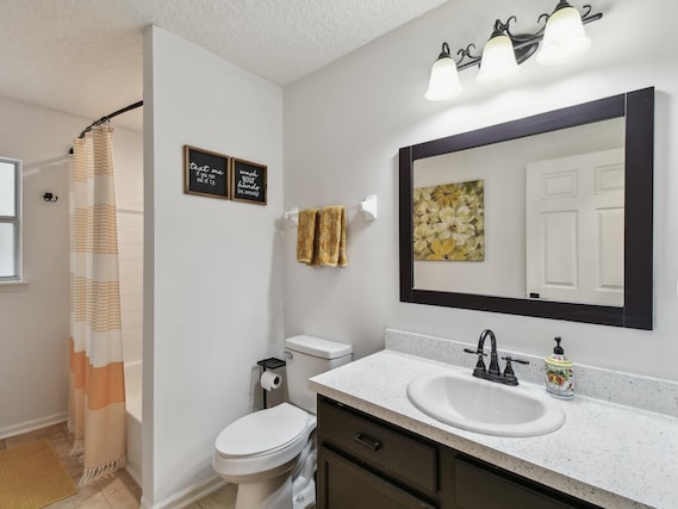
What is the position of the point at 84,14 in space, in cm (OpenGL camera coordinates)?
(-119, 111, -156)

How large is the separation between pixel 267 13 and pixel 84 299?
2.08m

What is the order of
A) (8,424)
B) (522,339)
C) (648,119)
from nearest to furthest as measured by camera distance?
(648,119) → (522,339) → (8,424)

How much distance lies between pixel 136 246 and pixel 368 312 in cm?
228

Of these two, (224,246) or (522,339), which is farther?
(224,246)

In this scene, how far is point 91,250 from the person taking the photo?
6.83 feet

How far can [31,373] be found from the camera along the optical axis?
254 cm

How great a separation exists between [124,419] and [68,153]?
2.12 meters

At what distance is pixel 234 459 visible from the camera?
1.42 metres

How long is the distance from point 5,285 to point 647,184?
3661 millimetres

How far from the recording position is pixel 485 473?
2.89 feet

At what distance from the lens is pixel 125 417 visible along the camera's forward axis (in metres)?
2.08

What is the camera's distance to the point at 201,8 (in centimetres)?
154

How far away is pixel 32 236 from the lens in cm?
253

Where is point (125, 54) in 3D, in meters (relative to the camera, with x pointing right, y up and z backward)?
(-1.21, 1.14, -1.90)

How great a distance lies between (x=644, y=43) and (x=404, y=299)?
1282 mm

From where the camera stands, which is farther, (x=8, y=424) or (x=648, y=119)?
(x=8, y=424)

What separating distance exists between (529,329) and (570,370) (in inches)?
7.9

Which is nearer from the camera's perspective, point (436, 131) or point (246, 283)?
point (436, 131)

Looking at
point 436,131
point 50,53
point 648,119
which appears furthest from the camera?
point 50,53

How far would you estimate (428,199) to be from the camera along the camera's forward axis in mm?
1597

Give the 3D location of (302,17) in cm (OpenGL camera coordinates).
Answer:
(-18, 115, -161)

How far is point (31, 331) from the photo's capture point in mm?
2536
